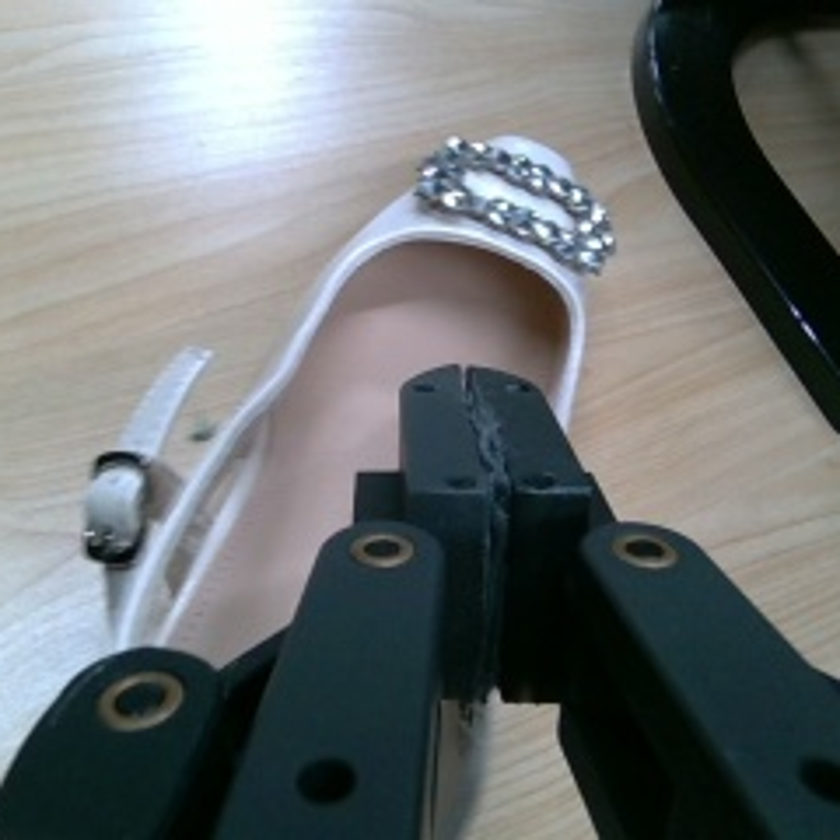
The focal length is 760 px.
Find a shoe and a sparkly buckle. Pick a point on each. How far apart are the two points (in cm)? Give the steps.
Shoe: pixel (453, 288), depth ~ 22.5 cm
Sparkly buckle: pixel (582, 246), depth ~ 20.8 cm
Difference across the image ~ 3.5 cm
Depth difference = 22.5 - 20.8 = 1.7 cm
Straight-line distance = sqrt(difference across the image**2 + depth difference**2) = sqrt(3.5**2 + 1.7**2) = 3.9 cm
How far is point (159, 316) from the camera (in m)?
0.215
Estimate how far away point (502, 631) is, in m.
0.085
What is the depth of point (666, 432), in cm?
23.8
